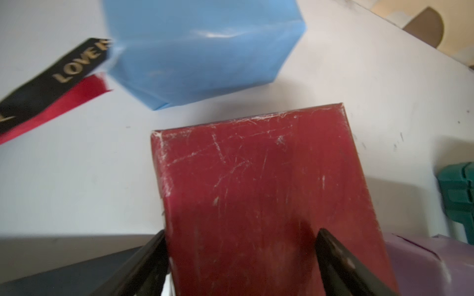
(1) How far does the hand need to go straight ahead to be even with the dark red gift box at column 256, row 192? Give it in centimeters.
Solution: 0.6 centimeters
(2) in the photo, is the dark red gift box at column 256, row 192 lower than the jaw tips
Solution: no
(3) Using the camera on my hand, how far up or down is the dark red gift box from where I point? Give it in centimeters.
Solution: 2.7 centimeters up
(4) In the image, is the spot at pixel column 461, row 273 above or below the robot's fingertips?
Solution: below
